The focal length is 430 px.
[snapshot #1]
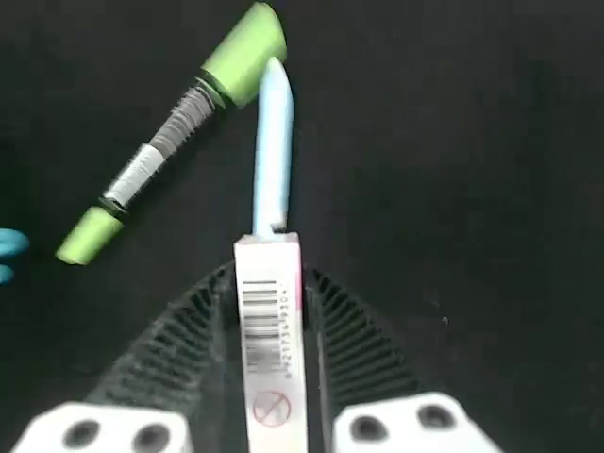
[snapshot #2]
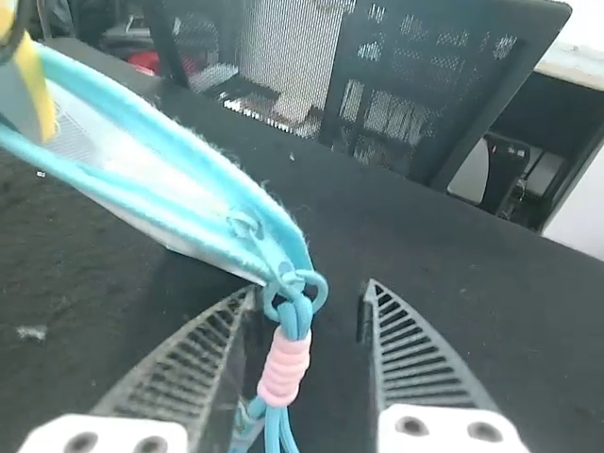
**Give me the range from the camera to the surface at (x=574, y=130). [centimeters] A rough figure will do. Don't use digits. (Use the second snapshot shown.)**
one hundred seven centimetres

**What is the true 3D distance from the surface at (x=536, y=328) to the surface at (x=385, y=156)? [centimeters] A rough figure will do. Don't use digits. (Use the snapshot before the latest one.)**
eleven centimetres

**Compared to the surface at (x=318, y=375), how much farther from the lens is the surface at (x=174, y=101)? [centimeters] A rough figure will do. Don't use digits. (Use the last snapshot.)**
twenty-five centimetres

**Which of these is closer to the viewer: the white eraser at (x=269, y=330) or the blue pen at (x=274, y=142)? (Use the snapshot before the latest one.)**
the white eraser

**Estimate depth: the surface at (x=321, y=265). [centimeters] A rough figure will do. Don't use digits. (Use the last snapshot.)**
thirty-three centimetres

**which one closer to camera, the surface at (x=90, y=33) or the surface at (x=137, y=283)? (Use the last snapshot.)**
the surface at (x=137, y=283)

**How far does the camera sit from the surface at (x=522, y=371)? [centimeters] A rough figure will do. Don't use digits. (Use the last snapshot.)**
twenty-eight centimetres

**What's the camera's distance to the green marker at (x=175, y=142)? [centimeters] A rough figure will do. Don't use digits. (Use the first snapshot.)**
twenty centimetres

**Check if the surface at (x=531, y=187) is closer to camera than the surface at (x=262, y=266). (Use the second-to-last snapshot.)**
no

